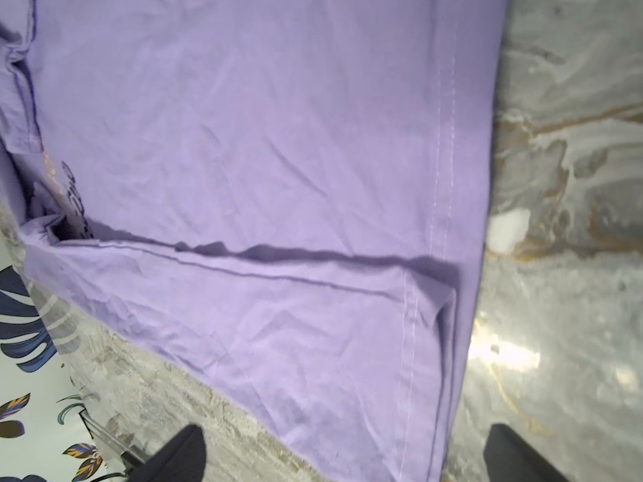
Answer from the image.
How far left or right of the fingertips is the lavender fabric at [230, 153] in mm? No need to be exact. Reply in plain English. For the lavender fabric at [230, 153]: 71 millimetres left.
What is the distance between the camera and the lavender fabric at [230, 153] in mm? No need to be exact. Reply in plain English. Close to 184 millimetres.
In the gripper's frame of reference, is the lavender fabric at [230, 153] up or down from the jaws' axis, and how much in mm? No need to be exact. Reply in plain English. The lavender fabric at [230, 153] is 60 millimetres up.
